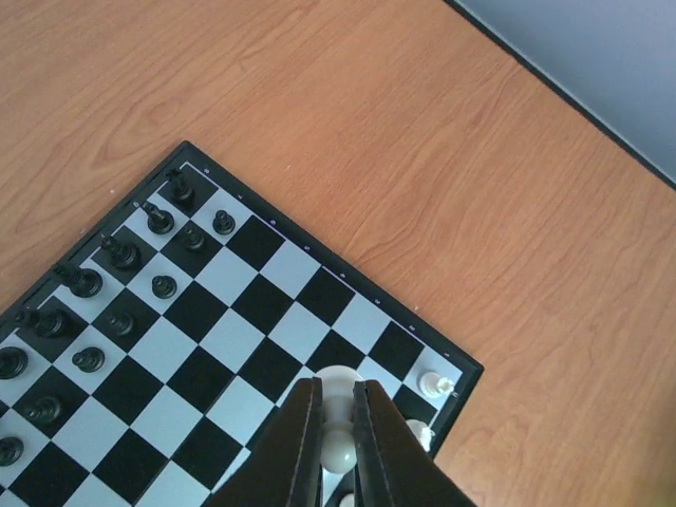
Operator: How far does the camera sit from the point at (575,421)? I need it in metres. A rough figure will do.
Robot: About 0.32 metres
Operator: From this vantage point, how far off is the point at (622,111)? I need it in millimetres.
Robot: About 445 millimetres
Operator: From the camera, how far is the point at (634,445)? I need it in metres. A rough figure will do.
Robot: About 0.32 metres
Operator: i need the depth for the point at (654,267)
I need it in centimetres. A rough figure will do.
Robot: About 37 centimetres
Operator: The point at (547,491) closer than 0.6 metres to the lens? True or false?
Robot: True
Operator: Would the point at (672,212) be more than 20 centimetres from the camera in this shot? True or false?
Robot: True
